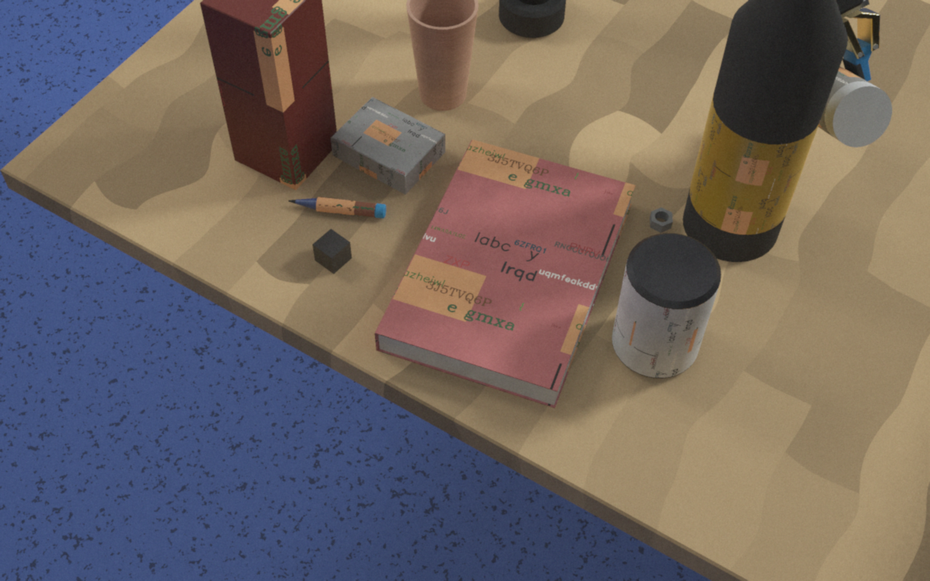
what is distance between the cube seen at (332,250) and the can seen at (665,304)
roughly 30.4 centimetres
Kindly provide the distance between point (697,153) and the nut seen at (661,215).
roughly 9.2 centimetres
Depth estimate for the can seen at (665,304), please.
roughly 90.4 centimetres
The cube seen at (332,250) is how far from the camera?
roughly 103.6 centimetres
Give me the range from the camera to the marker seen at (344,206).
roughly 108.1 centimetres
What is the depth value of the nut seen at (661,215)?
roughly 108.8 centimetres
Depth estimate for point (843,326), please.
roughly 102.3 centimetres
